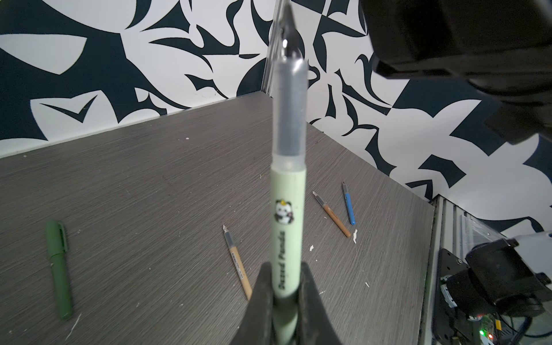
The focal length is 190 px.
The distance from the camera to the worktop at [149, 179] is 386 mm.
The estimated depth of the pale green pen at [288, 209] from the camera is 63 mm.
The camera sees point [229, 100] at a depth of 686 mm.
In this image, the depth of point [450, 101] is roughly 505 mm.
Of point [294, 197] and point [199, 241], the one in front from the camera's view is point [294, 197].
